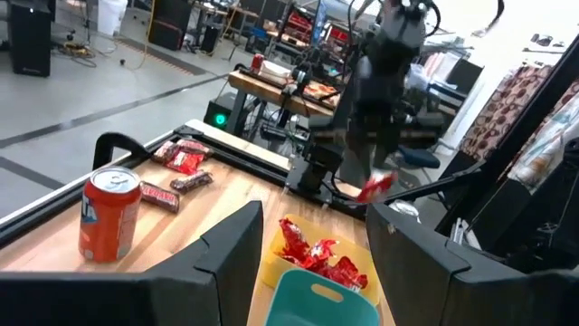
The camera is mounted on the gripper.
Operator: To close the sideways distance to the red packet seen at column 383, row 177, should the arm shift left or right as seen by the wrist camera?
Robot: right
Operator: To separate the red packet seen at column 383, row 177 from the red can seen at column 111, row 194 by inserting the gripper between them, on which side of the red can seen at column 111, row 194 does it enter in the image, left or right?
Robot: right
Operator: In the camera image, with column numbers increasing rightward, does the red can seen at column 111, row 194 have a larger or smaller column number than the gripper?
Robot: smaller
